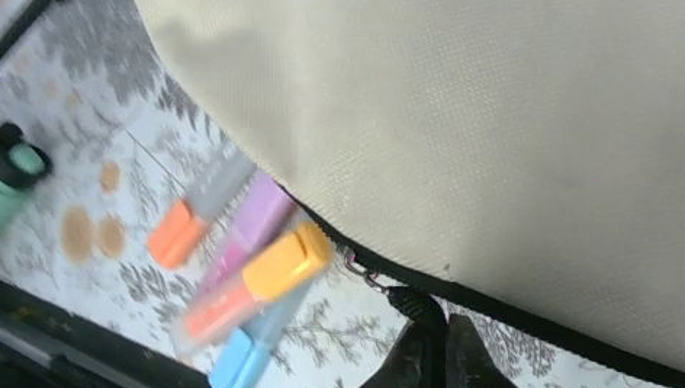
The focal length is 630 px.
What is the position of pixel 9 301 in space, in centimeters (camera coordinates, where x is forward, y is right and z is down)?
(52.8, -25.5, 8.5)

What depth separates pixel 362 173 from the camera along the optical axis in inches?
5.73

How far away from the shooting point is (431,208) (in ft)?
0.450

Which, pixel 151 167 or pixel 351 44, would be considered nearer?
pixel 351 44

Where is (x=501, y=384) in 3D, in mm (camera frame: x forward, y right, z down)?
(94, 25, 30)

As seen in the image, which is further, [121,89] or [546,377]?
[121,89]

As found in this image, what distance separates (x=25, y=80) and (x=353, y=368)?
0.350m

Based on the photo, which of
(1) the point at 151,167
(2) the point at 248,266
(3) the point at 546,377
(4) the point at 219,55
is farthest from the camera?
(1) the point at 151,167

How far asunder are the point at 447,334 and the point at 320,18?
82 mm

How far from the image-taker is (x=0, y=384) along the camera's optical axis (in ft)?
1.555

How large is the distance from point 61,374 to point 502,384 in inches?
17.56

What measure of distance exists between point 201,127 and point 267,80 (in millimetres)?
235

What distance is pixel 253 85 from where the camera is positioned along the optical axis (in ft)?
0.519

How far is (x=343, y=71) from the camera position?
6.00 inches

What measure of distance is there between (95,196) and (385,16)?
0.349m

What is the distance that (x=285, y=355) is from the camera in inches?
13.31

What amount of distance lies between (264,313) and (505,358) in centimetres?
13.1

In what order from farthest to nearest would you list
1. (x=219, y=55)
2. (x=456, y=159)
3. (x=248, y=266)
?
(x=248, y=266) > (x=219, y=55) > (x=456, y=159)

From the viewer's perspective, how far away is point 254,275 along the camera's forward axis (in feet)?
1.009

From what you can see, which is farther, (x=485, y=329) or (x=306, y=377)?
(x=306, y=377)

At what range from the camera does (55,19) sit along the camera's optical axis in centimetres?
48.3

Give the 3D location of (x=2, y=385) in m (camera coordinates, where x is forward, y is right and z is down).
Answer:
(0.474, -0.237, 0.137)

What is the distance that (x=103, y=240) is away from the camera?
44.4 centimetres
